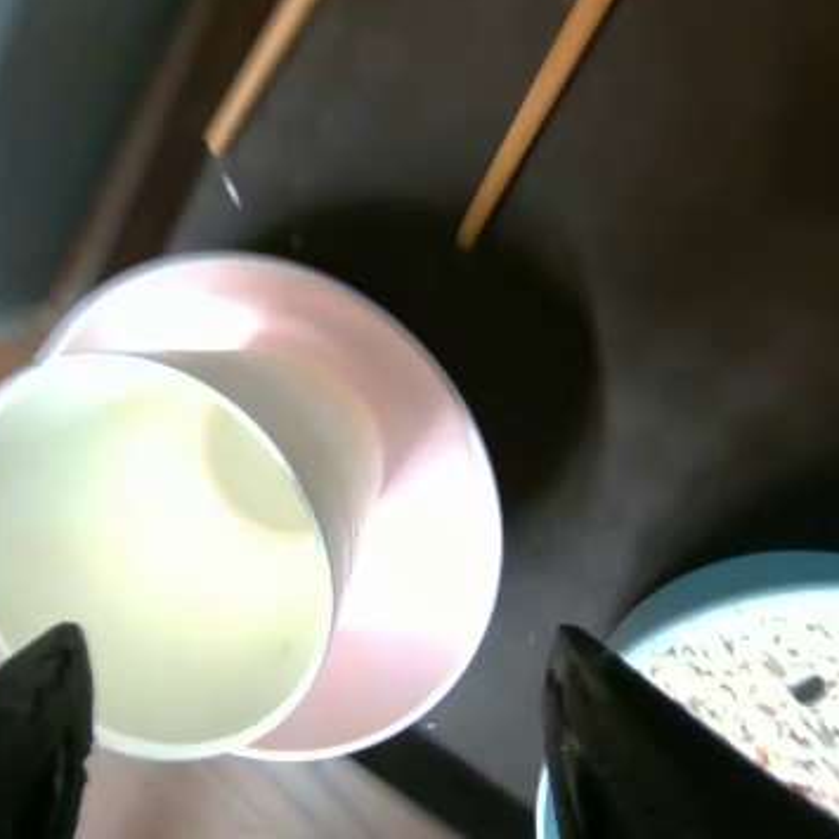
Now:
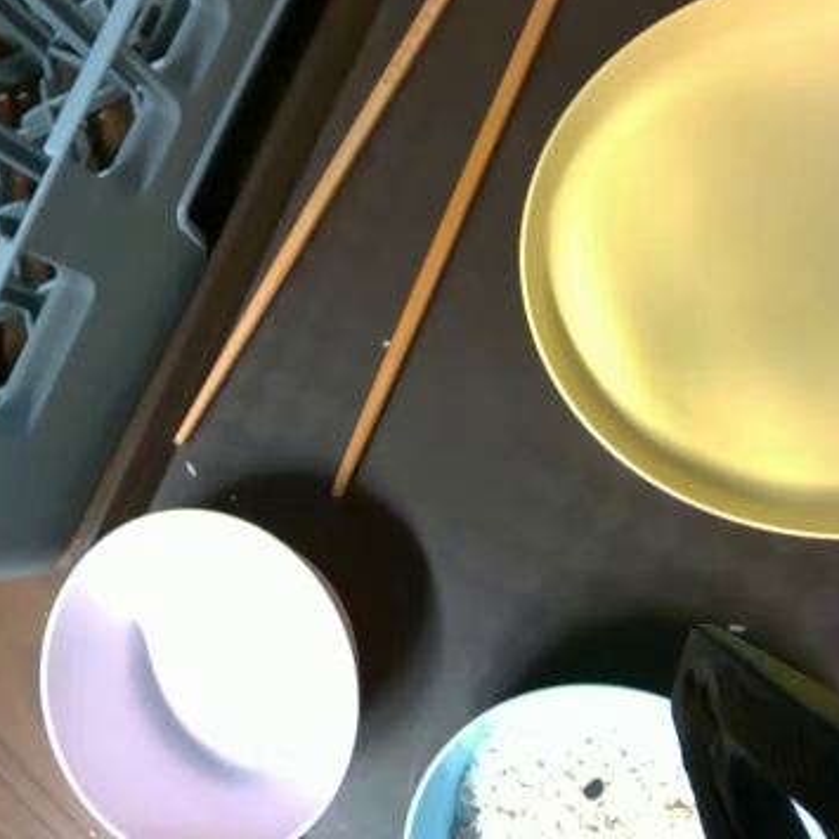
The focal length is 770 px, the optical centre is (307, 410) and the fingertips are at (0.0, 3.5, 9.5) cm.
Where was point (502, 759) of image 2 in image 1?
[678, 640]
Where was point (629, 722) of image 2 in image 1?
out of view
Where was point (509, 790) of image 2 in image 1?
[676, 675]
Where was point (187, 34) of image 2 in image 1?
out of view
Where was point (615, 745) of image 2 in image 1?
out of view
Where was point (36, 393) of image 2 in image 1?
out of view
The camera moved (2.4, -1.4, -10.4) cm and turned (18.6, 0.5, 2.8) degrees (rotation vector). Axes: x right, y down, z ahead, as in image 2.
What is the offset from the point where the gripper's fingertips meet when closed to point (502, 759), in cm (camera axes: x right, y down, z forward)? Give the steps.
Match in image 1: (678, 640)
Lens distortion: small
Corrected for the turn = (678, 640) rotated by (-18.6, -0.5, -2.8) degrees = (750, 928)
Parallax in x = 750 − 502 = 248 px
Pixels from centre = 750 − 307 = 443 px
Depth = (focal length × move right − pixels from centre × move ahead) / parallax = (770 × 2.4 − 443 × (-10.4)) / 248 = (1848 − (-4607.2)) / 248 = 6455.2 / 248 = 26.0 cm
Right of the camera = (x − centre x) × depth / focal length = (502 − 307) × 26.0 / 770 = 6.6 cm
Down from the camera = (y − centre y) × depth / focal length = (759 − 410) × 26.0 / 770 = 11.8 cm
Offset = (right, down, depth) − fingertips = (6.6, 11.8, 26.0) − (0.0, 3.5, 9.5) = (6.6, 8.3, 16.5) cm
Between the fingers? no
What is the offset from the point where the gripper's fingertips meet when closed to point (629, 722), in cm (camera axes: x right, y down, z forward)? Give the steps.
Match in image 1: out of view, so can't triangulate
Depth ≈ 25.0 cm
Right of the camera ≈ 10.6 cm
Down from the camera ≈ 10.2 cm
Offset = (right, down, depth) − fingertips = (10.6, 10.2, 25.0) − (0.0, 3.5, 9.5) = (10.6, 6.7, 15.5) cm
Between the fingers? no
